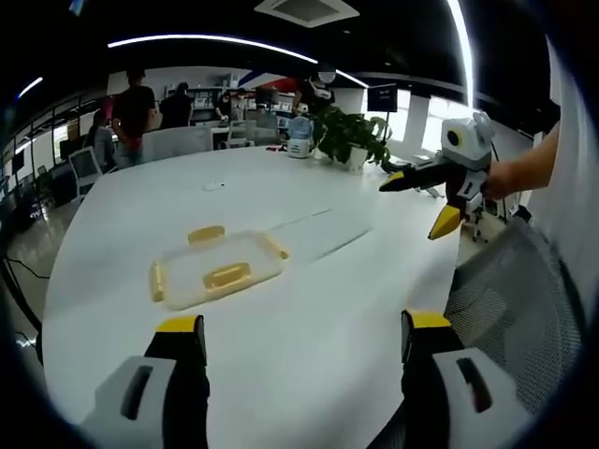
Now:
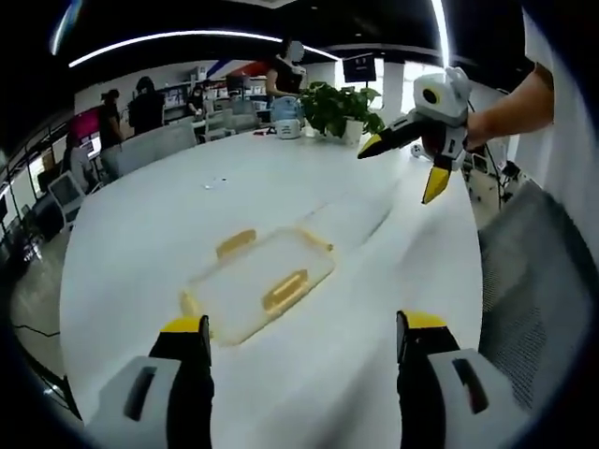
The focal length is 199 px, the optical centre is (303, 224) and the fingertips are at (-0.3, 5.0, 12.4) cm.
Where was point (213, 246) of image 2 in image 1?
[187, 233]
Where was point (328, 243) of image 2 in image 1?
[281, 250]
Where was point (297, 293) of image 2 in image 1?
[237, 282]
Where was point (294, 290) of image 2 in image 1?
[235, 279]
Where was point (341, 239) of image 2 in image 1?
[299, 251]
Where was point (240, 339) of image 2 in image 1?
[181, 307]
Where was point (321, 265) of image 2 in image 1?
[268, 266]
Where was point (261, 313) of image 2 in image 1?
[203, 290]
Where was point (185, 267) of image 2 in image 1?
[164, 246]
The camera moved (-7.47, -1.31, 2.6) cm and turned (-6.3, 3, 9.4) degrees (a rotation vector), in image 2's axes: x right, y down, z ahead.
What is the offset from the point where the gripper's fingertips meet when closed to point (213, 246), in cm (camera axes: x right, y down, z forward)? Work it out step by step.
Same point in image 1: (187, 233)
Lens distortion: too large to triangulate
Depth by eye ≈ 27.4 cm
Right of the camera ≈ -13.4 cm
Down from the camera ≈ 3.3 cm
From the fingertips = (right, down, depth) - fingertips = (-13.4, 3.3, 27.4) - (-0.3, 5.0, 12.4) = (-13.1, -1.7, 15.0) cm
Between the fingers? no
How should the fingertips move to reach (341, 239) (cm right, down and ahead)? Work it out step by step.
Same point in image 1: (299, 251)
Lens distortion: small
Corrected for the turn = (299, 251) rotated by (6.3, -3, -9.4) degrees = (291, 230)
Shift in x = 291 - 341 = -50 px
Pixels from centre = 291 - 303 = -12 px
Depth = (focal length × move right - pixels from centre × move ahead) / shift = (199 × (-7.47) - (-12) × 2.6) / (-50) = (-1486.53 - (-31.2)) / (-50) = -1455.33 / (-50) = 29.1 cm
Right of the camera = (x - centre x) × depth / focal length = (341 - 303) × 29.1 / 199 = 5.6 cm
Down from the camera = (y - centre y) × depth / focal length = (239 - 224) × 29.1 / 199 = 2.2 cm
From the fingertips = (right, down, depth) - fingertips = (5.6, 2.2, 29.1) - (-0.3, 5.0, 12.4) = (5.9, -2.8, 16.7) cm
Between the fingers? no
